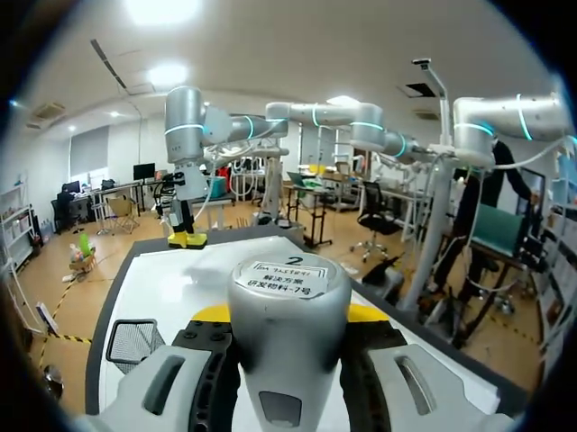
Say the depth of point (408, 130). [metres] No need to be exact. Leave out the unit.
3.9
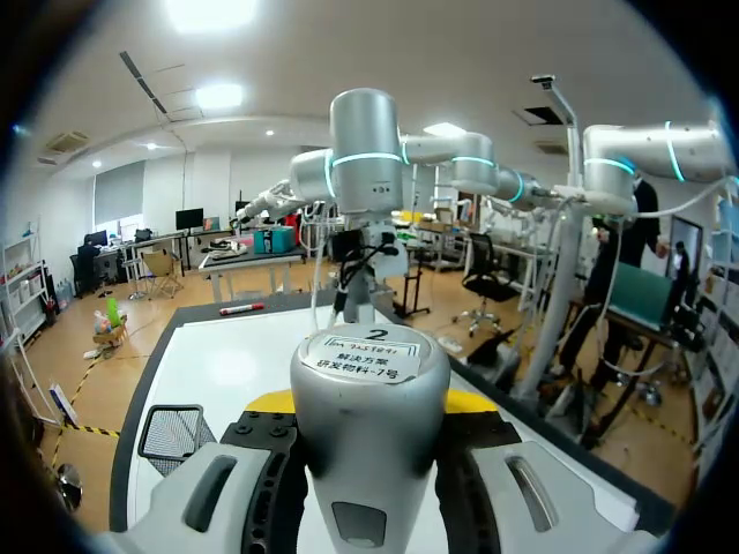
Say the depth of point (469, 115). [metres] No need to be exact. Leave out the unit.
2.8
